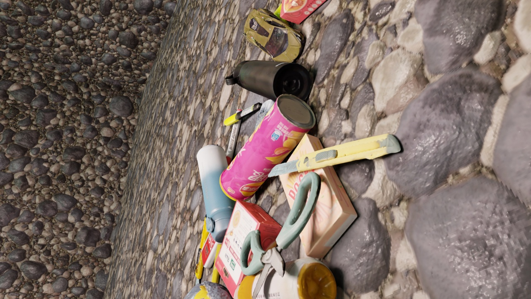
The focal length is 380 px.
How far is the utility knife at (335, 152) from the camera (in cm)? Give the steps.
Edges: (270, 171), (399, 141)
Real size parallel to the image plane ≈ 16.6 cm
Size in pixels = √((399 − 270)² + (171 − 141)²) = 132 px
Depth = focal length × real size ÷ size in pixels = 380 × 16.6 ÷ 132 = 47.8 cm
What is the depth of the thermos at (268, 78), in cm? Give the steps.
Edges: (225, 78), (312, 85)
Real size parallel to the image plane ≈ 16.2 cm
Size in pixels = √((312 − 225)² + (85 − 78)²) = 87 px
Depth = focal length × real size ÷ size in pixels = 380 × 16.2 ÷ 87 = 70.8 cm
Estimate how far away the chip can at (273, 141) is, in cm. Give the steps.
Edges: (304, 101), (224, 193)
Real size parallel to the image plane ≈ 20.2 cm
Size in pixels = √((304 − 224)² + (193 − 101)²) = 122 px
Depth = focal length × real size ÷ size in pixels = 380 × 20.2 ÷ 122 = 62.9 cm
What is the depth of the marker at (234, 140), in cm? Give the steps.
Edges: (236, 110), (230, 163)
Real size parallel to the image plane ≈ 11.9 cm
Size in pixels = √((236 − 230)² + (163 − 110)²) = 53 px
Depth = focal length × real size ÷ size in pixels = 380 × 11.9 ÷ 53 = 85.3 cm
